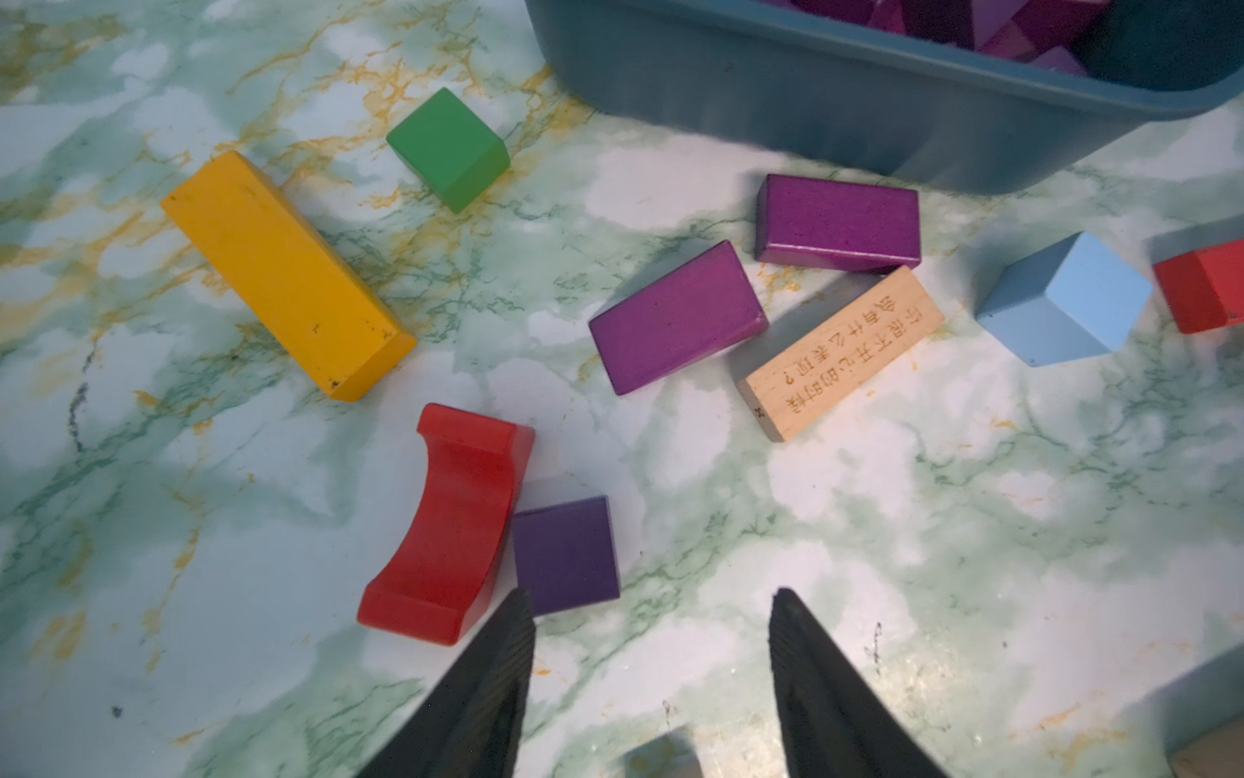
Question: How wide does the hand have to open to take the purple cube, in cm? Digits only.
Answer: 3.0

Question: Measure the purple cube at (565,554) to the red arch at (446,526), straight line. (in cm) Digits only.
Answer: 3.7

